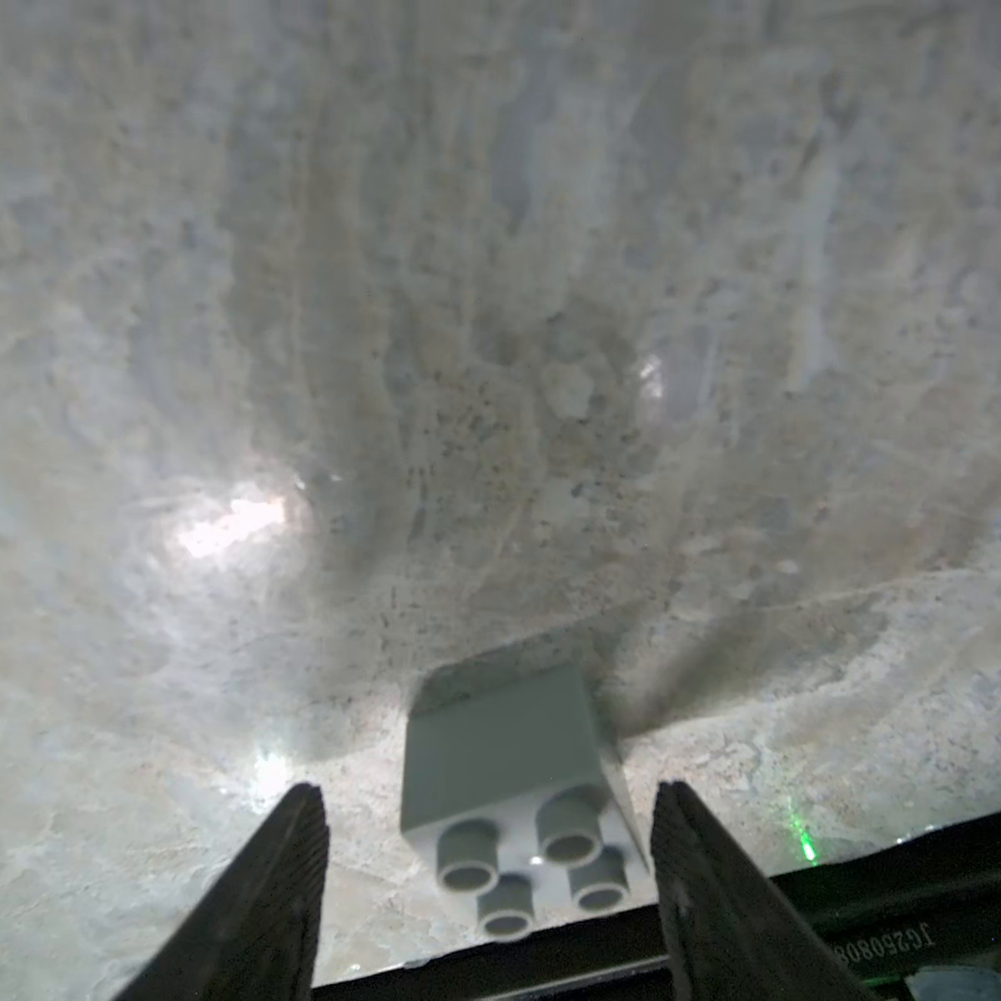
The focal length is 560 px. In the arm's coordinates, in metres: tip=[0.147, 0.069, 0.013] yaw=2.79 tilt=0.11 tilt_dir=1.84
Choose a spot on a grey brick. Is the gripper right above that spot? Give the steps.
Grey brick: at (513, 782)
Spot straight below the gripper: (485, 814)
Error right in the picture ≈ 0.004 m
Error up in the picture ≈ 0.018 m
Picture right, in the arm's axes = (cos(yaw), sin(yaw)) = (cos(2.79), sin(2.79)) = (-0.939, 0.344)
Picture up, in the arm's axes = (-sin(yaw), cos(yaw)) = (-0.344, -0.939)
Move = error right * picture right + error up * picture up = 0.004 * (-0.939, 0.344) + 0.018 * (-0.344, -0.939) = (-0.010, -0.016) m
Target = tip + move = (0.147, 0.069) + (-0.010, -0.016) = (0.137, 0.053) m
Length of the move = sqrt((-0.010)^2 + (-0.016)^2) = 0.019 m
Lined up (within 0.02 m)? 0.019 < 0.02, so yes
